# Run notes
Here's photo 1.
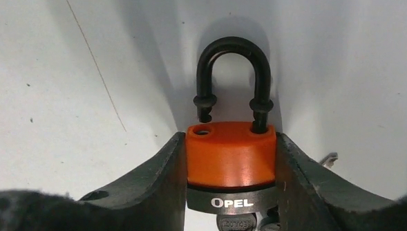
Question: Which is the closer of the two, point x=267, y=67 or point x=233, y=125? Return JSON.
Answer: {"value": "point x=267, y=67"}

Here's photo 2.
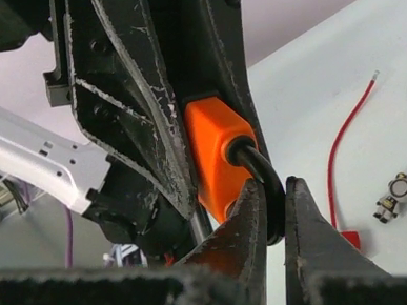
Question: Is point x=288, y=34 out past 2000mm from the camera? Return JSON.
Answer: {"value": false}

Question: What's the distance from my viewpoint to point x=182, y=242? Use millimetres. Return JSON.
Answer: {"value_mm": 596}

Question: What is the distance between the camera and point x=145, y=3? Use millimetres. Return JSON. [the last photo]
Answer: {"value_mm": 167}

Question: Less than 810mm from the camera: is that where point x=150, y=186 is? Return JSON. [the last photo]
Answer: {"value": true}

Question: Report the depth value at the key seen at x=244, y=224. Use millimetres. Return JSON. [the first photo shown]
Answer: {"value_mm": 146}

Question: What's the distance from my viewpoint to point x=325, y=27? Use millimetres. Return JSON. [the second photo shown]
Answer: {"value_mm": 730}

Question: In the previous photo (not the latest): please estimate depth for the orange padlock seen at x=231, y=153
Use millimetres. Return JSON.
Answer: {"value_mm": 125}

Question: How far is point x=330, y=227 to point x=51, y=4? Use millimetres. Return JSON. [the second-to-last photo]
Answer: {"value_mm": 133}

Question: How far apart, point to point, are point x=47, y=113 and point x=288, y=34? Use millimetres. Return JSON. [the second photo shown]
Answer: {"value_mm": 447}

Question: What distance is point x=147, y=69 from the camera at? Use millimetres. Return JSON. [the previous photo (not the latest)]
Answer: {"value_mm": 138}

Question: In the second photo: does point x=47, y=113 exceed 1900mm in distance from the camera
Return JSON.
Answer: {"value": false}

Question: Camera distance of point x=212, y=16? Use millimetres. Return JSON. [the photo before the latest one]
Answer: {"value_mm": 119}

